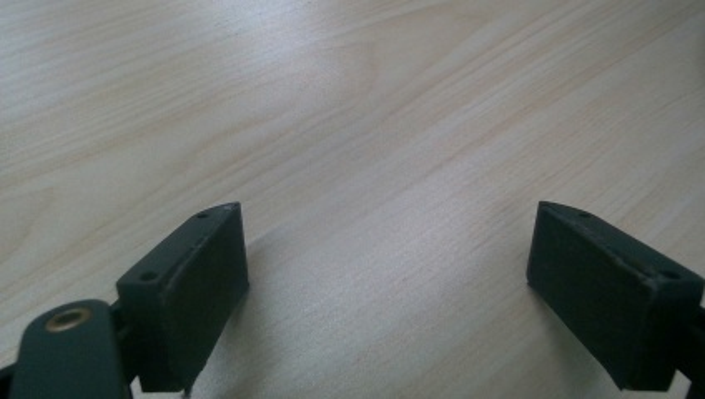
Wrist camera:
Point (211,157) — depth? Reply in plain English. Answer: That's 0.142 m.
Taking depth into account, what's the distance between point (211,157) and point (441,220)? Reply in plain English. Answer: About 0.092 m apart.
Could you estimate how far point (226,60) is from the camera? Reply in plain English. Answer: The depth is 0.167 m.
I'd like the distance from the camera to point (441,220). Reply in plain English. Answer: It's 0.132 m away.
